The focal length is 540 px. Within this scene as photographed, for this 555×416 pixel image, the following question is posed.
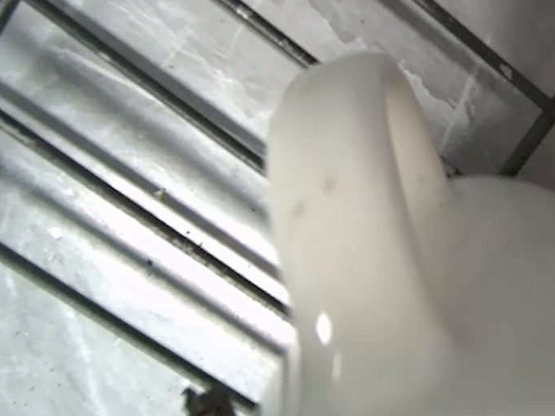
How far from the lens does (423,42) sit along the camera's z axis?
0.439 feet

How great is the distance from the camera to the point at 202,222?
0.167m

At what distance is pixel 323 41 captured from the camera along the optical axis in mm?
141

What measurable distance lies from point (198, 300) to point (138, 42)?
0.068 m

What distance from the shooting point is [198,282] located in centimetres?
17.4

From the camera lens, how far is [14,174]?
0.176 metres

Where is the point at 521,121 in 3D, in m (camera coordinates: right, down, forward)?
(0.063, -0.020, 0.133)

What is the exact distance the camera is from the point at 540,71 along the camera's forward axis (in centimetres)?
12.8

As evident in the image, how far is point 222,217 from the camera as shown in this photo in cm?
16.5

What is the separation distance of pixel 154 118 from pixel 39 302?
6.0 centimetres

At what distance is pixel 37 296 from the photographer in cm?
18.7

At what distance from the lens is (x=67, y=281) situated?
0.183 m

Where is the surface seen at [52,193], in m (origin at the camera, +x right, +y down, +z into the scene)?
(-0.054, -0.005, 0.175)

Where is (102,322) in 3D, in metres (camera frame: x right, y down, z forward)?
(-0.043, 0.028, 0.185)

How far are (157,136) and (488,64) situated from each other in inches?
3.47
